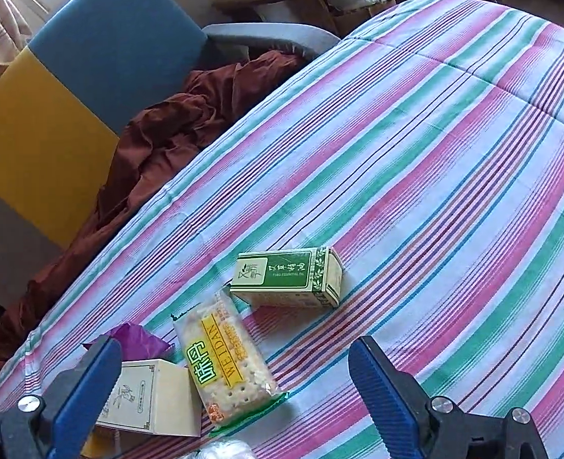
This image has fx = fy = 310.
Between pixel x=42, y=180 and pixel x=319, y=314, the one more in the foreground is pixel x=319, y=314.
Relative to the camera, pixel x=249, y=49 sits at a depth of 60.6 centimeters.
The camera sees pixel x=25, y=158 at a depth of 63.2 centimeters.
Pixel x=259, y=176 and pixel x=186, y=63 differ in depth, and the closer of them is pixel x=259, y=176.
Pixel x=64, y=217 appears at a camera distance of 75.0 centimeters.
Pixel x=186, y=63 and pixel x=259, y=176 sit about 62.8 centimeters from each other.
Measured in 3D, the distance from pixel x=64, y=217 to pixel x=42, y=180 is 13.1 centimeters.
